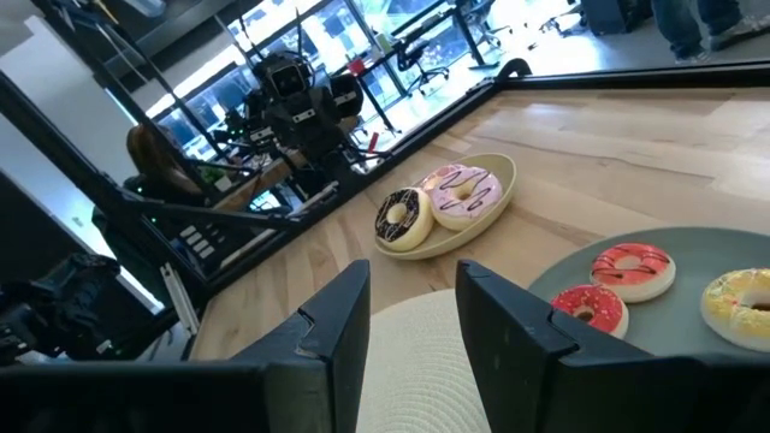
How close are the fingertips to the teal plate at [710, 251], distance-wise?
Around 0.243 m.
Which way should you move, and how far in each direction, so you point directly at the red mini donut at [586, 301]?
0.124 m to the right; 0.089 m down.
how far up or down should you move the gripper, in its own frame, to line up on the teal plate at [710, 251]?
0.054 m down.
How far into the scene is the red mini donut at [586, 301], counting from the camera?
Around 0.258 m.
